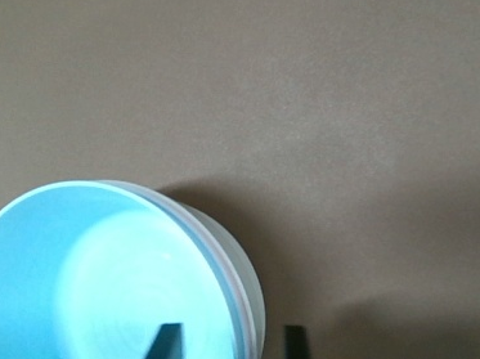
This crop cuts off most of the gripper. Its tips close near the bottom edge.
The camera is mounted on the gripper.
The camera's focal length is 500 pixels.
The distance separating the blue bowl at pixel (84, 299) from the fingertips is 0.10 meters.
